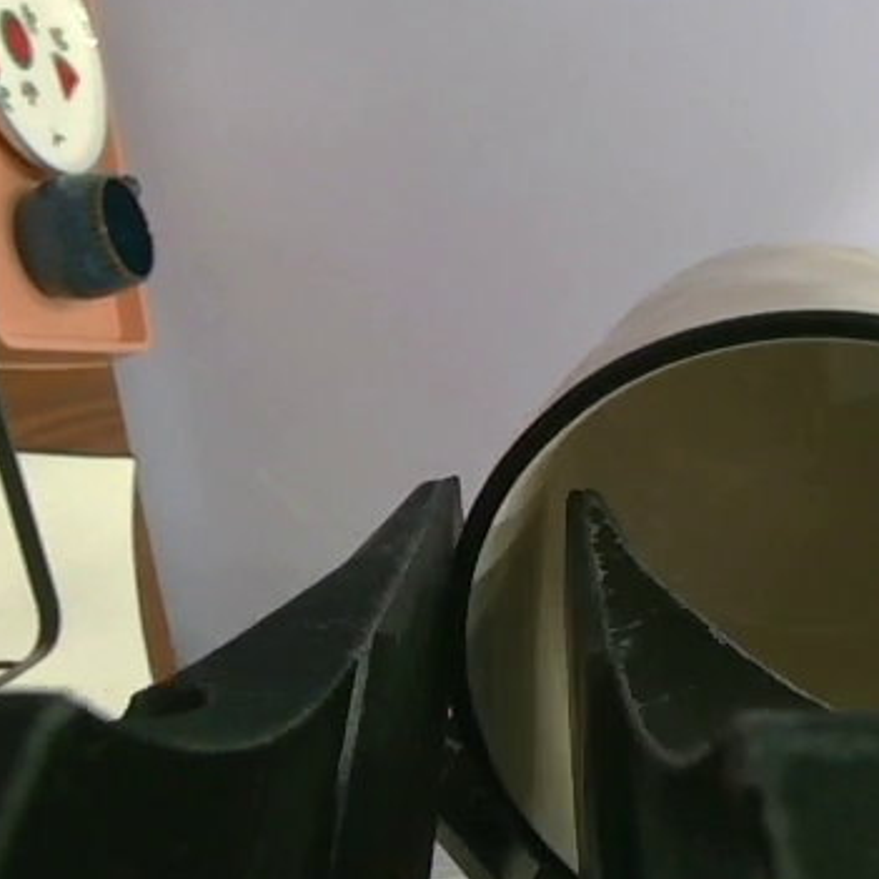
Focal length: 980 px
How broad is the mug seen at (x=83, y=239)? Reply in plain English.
Measured across, the mug seen at (x=83, y=239) comes to 0.089 metres.
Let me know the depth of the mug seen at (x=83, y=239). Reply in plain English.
The camera is separated from the mug seen at (x=83, y=239) by 0.638 metres.
